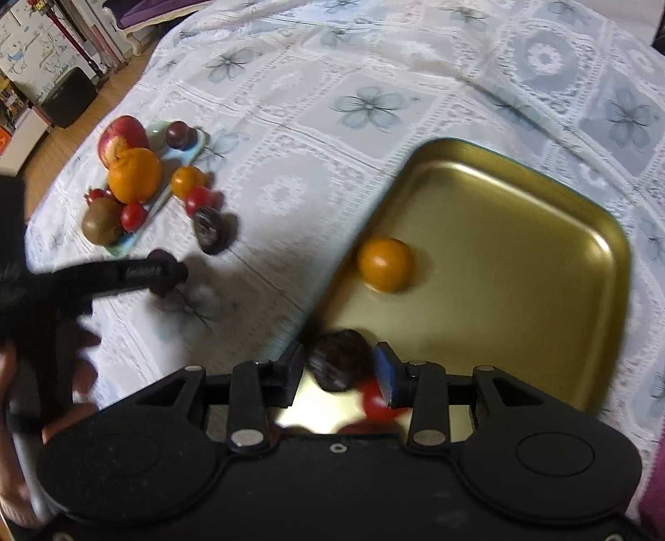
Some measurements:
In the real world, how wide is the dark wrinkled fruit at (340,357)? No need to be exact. 41 millimetres
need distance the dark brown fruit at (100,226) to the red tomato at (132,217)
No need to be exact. 48 millimetres
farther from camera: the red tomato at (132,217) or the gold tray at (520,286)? the red tomato
